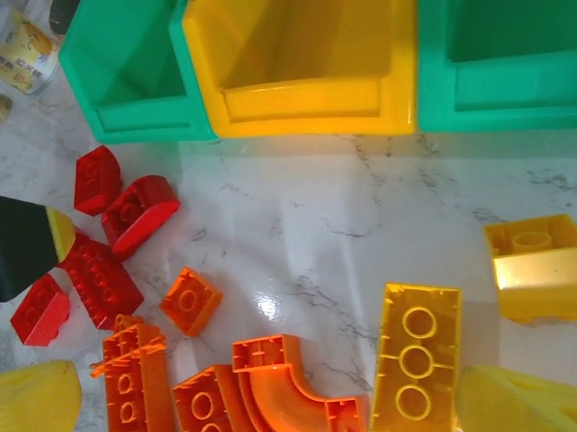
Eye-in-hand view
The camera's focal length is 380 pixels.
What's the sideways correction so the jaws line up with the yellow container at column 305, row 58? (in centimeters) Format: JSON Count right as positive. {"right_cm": 2.4}
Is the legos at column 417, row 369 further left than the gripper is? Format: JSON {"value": false}
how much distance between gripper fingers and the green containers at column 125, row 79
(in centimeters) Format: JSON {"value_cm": 28.7}
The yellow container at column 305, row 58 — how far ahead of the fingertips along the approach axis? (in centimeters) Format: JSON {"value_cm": 21.4}
